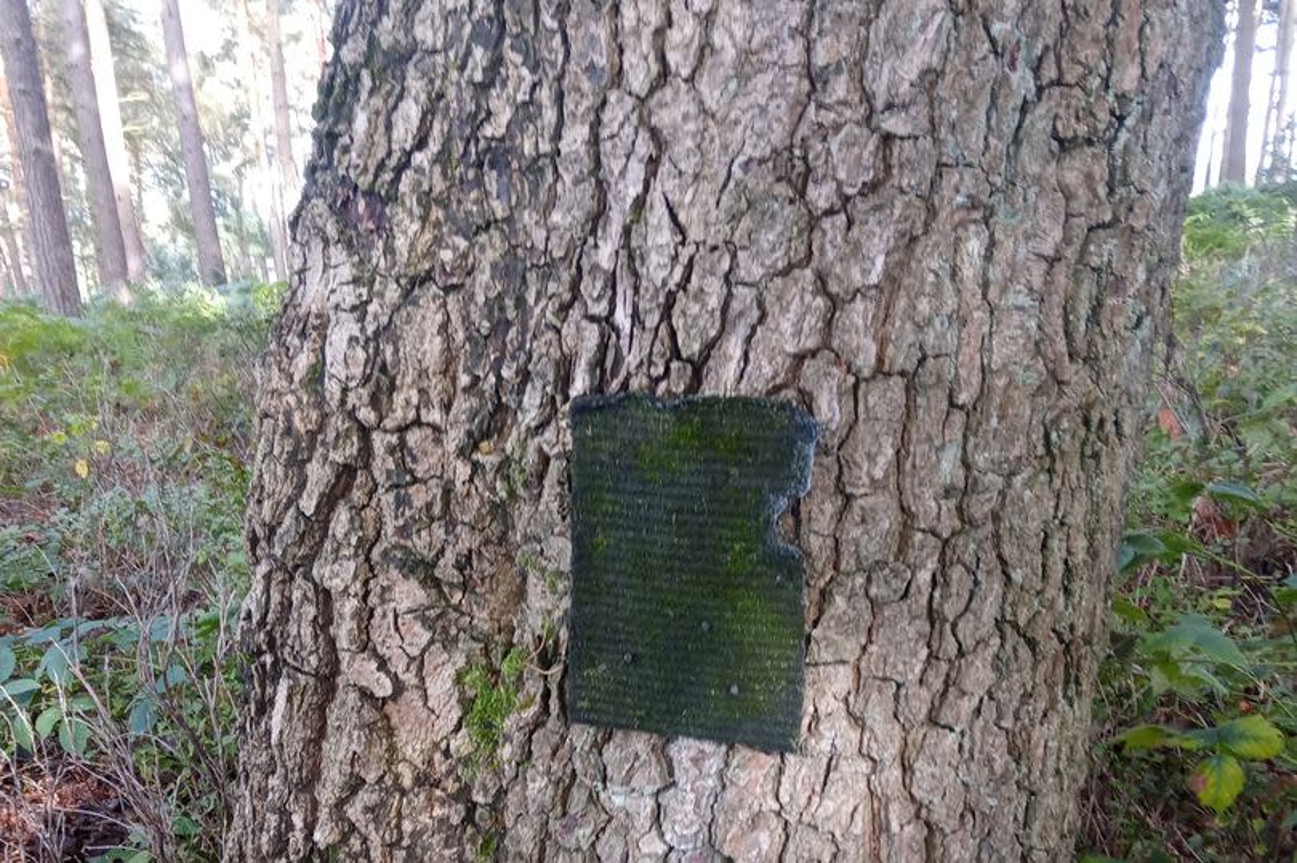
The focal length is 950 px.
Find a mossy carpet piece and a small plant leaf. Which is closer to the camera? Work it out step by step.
Mossy carpet piece: at (689, 565), depth ≈ 69.5 cm
Small plant leaf: at (1196, 641), depth ≈ 90.3 cm
Comparison: 69.5 < 90.3
Answer: mossy carpet piece
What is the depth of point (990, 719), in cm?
74.6
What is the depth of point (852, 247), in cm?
64.8
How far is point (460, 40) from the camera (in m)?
0.68
